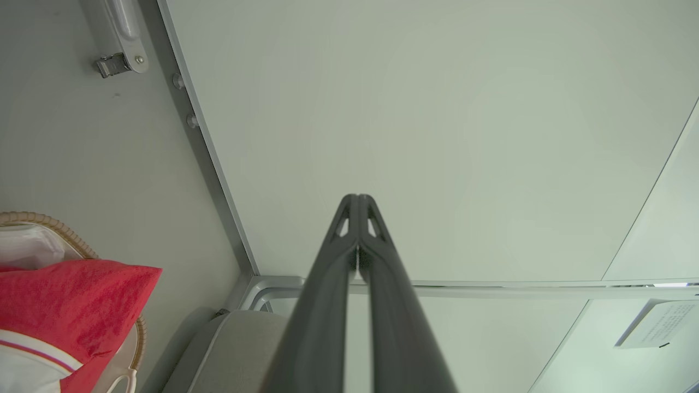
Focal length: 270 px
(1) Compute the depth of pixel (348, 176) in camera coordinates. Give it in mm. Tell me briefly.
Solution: It's 692 mm away.
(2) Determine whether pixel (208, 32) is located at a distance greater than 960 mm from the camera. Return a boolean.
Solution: false
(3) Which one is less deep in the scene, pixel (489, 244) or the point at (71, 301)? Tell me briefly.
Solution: The point at (71, 301) is in front.
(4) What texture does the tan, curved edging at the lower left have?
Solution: It has a braided or twisted, rope-like texture.
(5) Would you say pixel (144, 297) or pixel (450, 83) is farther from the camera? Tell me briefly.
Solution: Pixel (450, 83) is further away.
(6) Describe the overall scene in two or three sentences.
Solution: Dark grey gripper fingers reach in from the bottom edge toward large, pale, smooth panels edged with metal-coloured trim. At the lower left is a bright red and white item beside a tan braided rim or cord, with a rounded grey object next to it. A white sheet with printing is at the lower right.
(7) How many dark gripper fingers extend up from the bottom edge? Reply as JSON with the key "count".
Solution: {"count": 2}
